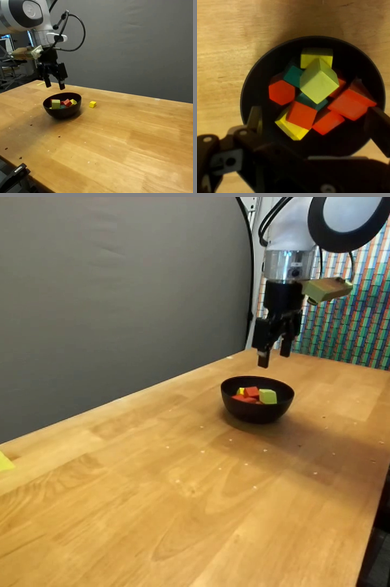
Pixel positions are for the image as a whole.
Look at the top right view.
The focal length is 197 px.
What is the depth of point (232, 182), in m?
0.38
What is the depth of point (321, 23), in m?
0.26
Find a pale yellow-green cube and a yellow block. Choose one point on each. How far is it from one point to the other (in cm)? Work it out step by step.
Pale yellow-green cube: at (319, 81), depth ≈ 21.3 cm
Yellow block: at (311, 57), depth ≈ 23.2 cm
Offset in the image plane ≈ 3.0 cm
Depth offset = 23.2 - 21.3 = 1.9 cm
Distance = √(offset in the image plane² + depth offset²) = √(3.0² + 1.9²) = 3.6 cm
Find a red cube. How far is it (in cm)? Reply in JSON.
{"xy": [302, 115], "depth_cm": 25.5}
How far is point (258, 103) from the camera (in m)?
0.27
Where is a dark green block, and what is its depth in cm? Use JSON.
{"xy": [293, 76], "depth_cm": 24.6}
